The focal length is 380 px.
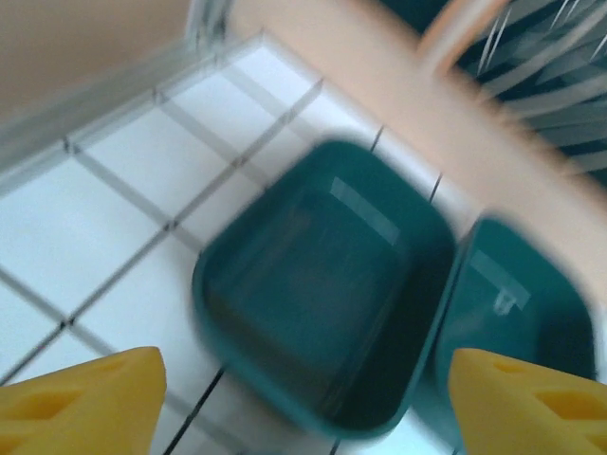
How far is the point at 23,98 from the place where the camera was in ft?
1.03

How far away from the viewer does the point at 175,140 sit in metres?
0.34

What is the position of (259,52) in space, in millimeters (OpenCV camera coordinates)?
(-52, -219, 462)

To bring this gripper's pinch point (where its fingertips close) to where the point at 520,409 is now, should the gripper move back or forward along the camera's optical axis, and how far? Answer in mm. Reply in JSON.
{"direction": "back", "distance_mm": 28}

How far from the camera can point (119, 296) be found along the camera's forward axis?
10.12 inches

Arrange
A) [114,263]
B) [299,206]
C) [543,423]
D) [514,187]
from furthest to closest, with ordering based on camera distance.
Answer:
[514,187] → [299,206] → [114,263] → [543,423]

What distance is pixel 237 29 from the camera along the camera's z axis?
1.602 ft

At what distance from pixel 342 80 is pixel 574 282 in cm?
35.1

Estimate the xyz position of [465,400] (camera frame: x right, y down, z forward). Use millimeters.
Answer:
(38, 40, 87)

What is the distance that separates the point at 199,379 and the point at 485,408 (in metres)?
0.22

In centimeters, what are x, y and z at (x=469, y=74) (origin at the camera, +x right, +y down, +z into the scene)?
(18.4, -17.0, 40.6)

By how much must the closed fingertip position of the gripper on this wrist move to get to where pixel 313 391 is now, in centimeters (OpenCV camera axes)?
(0.7, 8.8, 18.8)

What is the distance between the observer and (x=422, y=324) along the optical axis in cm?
29.0

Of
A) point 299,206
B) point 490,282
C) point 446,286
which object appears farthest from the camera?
point 490,282

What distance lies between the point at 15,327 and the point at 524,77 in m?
0.48

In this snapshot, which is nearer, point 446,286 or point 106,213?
point 106,213

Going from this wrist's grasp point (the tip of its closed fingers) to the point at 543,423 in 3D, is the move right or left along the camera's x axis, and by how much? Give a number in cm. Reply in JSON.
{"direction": "right", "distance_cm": 3.8}

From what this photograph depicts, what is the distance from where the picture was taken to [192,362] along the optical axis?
256mm

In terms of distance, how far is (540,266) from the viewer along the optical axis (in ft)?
1.35

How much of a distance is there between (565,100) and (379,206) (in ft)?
0.72

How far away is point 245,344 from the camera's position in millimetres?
277

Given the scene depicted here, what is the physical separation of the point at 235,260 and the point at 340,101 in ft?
0.92

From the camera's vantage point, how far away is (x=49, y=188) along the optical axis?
0.27 m

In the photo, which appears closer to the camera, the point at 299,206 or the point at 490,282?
the point at 299,206

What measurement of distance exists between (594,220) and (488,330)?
19.9 centimetres

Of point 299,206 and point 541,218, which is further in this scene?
point 541,218

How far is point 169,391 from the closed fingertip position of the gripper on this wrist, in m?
0.19
